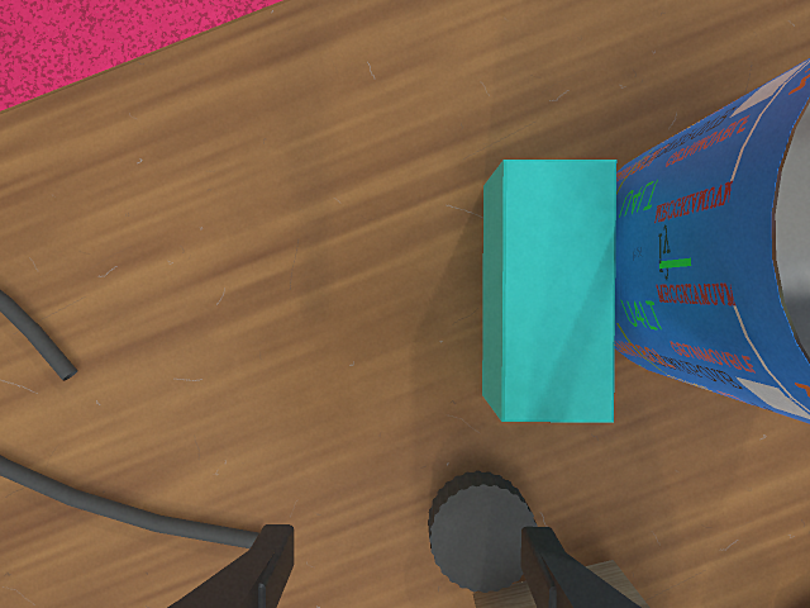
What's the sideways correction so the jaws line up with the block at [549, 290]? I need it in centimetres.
3.6 centimetres right
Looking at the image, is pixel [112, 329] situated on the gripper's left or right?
left
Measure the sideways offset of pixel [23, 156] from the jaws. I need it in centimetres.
12.2 centimetres left
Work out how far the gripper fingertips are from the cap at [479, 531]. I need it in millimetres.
about 42 millimetres
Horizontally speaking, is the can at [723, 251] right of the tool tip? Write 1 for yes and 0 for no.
1
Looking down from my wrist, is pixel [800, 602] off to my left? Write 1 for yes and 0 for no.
0
